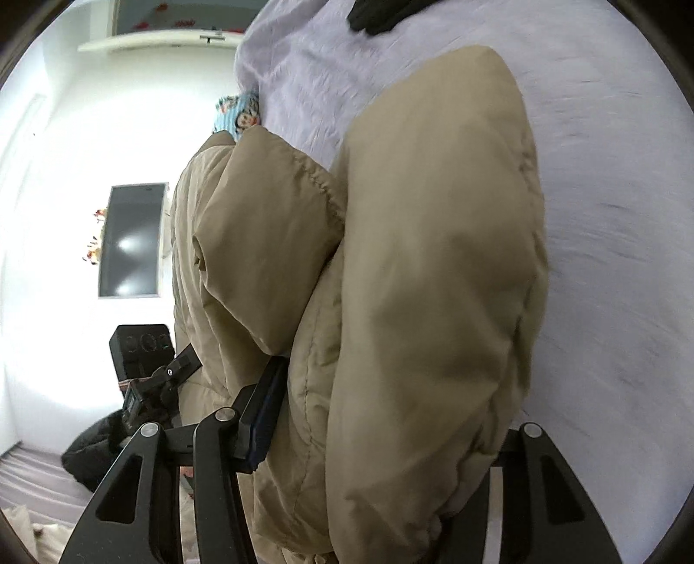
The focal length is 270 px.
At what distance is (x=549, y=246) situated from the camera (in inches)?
3.34

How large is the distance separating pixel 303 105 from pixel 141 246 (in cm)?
133.9

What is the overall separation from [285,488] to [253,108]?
80.9cm

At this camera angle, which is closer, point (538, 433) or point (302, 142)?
point (538, 433)

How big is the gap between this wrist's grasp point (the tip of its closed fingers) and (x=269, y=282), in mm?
60

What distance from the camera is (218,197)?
88 millimetres

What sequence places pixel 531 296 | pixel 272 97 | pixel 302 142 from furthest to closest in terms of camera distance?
pixel 272 97 > pixel 302 142 > pixel 531 296

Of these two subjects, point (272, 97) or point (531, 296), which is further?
point (272, 97)

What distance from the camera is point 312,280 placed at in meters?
0.096

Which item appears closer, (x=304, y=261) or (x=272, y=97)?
(x=304, y=261)

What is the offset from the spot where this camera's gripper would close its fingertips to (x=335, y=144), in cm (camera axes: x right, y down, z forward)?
(-0.7, -20.1, 13.2)

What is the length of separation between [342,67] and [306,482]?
15.53 inches

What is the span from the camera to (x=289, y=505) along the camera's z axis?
0.247 ft

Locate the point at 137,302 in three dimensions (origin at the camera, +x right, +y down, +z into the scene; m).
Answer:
(-1.113, 0.042, 1.159)

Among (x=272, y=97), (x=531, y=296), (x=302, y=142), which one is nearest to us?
(x=531, y=296)

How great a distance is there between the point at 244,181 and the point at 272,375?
7.5 cm

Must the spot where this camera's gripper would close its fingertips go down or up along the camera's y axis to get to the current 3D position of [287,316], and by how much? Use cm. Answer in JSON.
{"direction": "up", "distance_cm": 2.9}

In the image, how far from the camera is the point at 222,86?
4.502 feet

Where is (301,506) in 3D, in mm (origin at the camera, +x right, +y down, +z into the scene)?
(-14, 78, 75)

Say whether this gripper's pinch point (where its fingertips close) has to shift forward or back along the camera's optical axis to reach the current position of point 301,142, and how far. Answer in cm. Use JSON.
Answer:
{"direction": "forward", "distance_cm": 21.7}

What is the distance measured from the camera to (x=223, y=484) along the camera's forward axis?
0.048 m

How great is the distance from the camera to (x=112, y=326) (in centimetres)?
106.1

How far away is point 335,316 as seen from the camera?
0.082m

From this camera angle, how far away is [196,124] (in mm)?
1325

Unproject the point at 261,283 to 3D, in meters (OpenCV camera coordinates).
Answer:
(-0.028, -0.004, 0.093)

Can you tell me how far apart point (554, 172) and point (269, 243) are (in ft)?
0.403

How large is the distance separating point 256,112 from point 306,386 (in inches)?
30.62
